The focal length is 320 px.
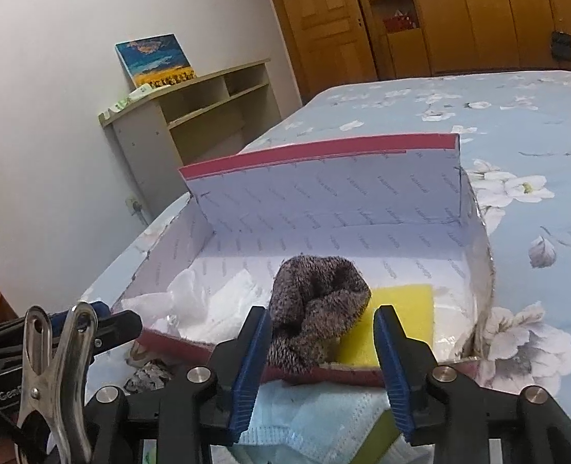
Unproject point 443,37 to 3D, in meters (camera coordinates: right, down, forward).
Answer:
(1.259, -1.634, 2.033)

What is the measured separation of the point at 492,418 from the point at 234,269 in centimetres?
27.1

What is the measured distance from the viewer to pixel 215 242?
14.08 inches

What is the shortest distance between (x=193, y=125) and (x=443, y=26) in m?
2.12

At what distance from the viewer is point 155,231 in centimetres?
47.3

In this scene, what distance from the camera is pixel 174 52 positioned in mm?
1681

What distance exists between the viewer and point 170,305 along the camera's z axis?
9.42 inches

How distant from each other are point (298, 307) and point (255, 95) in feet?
7.24

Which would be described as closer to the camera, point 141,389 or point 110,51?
point 141,389

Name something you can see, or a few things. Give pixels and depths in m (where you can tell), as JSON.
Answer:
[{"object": "yellow sponge", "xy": [401, 305]}, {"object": "fuzzy grey-purple sock", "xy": [319, 310], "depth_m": 0.160}, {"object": "pale blue face mask", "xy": [314, 428], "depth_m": 0.139}]

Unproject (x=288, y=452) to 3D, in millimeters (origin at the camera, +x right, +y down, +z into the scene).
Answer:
(-2, 116, 139)

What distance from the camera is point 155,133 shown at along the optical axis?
1.29 m

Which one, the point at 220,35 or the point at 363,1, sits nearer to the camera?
the point at 220,35

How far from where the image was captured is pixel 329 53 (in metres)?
2.96

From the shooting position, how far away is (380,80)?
2.90 m

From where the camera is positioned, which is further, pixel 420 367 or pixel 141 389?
pixel 141 389

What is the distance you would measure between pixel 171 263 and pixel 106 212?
131.5cm

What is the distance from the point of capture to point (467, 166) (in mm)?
339
